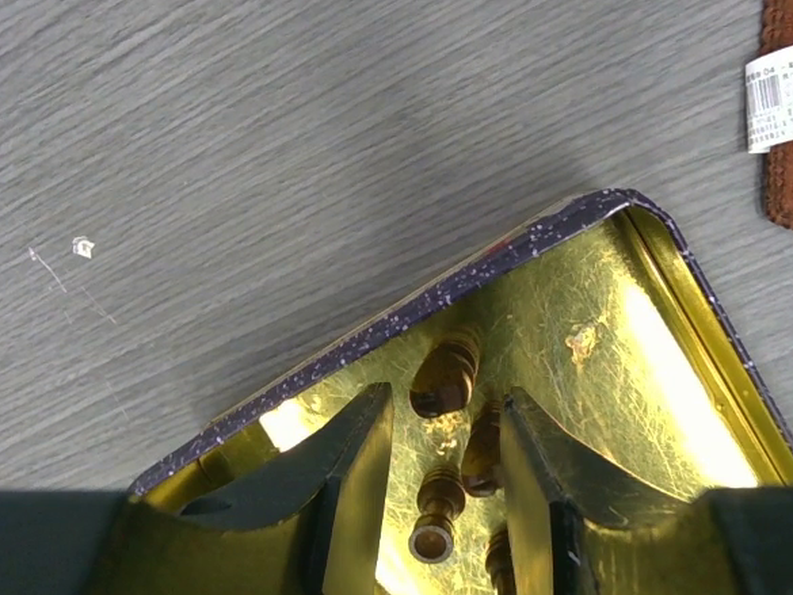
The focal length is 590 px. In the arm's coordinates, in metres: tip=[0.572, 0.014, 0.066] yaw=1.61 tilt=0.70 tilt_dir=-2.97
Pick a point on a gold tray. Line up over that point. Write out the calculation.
Gold tray: at (594, 309)
Where the gripper would land: (444, 390)
Error right in the image ≈ 0.043 m
Error up in the image ≈ 0.016 m
Image right, in the arm's axes = (cos(yaw), sin(yaw)) = (cos(1.61), sin(1.61)) = (-0.039, 0.999)
Image up, in the arm's axes = (-sin(yaw), cos(yaw)) = (-0.999, -0.039)
Move = error right × image right + error up × image up = 0.043 × (-0.039, 0.999) + 0.016 × (-0.999, -0.039) = (-0.018, 0.042) m
New position = tip + move = (0.572, 0.014) + (-0.018, 0.042) = (0.554, 0.056) m
Length of the move = √((-0.018)² + 0.042²) = 0.046 m
Lined up already (within 0.02 m)? 0.046 ≥ 0.02, so no
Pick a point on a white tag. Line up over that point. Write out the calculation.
White tag: at (778, 73)
Where the gripper would land: (444, 390)
Error right in the image ≈ 0.088 m
Error up in the image ≈ 0.083 m
Image right, in the arm's axes = (cos(yaw), sin(yaw)) = (cos(1.61), sin(1.61)) = (-0.039, 0.999)
Image up, in the arm's axes = (-sin(yaw), cos(yaw)) = (-0.999, -0.039)
Move = error right × image right + error up × image up = 0.088 × (-0.039, 0.999) + 0.083 × (-0.999, -0.039) = (-0.086, 0.085) m
New position = tip + move = (0.572, 0.014) + (-0.086, 0.085) = (0.486, 0.099) m
Length of the move = √((-0.086)² + 0.085²) = 0.121 m
Lined up already (within 0.02 m)? 0.121 ≥ 0.02, so no
